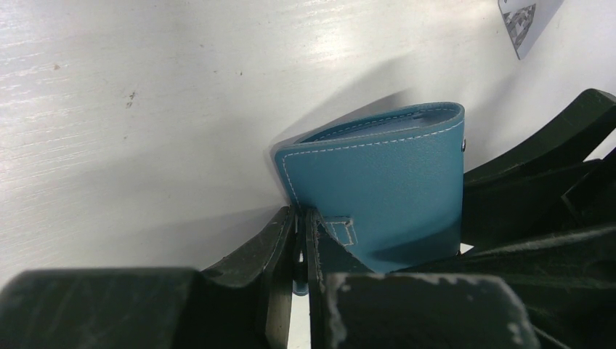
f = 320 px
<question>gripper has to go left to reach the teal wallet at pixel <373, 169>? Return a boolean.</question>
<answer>false</answer>
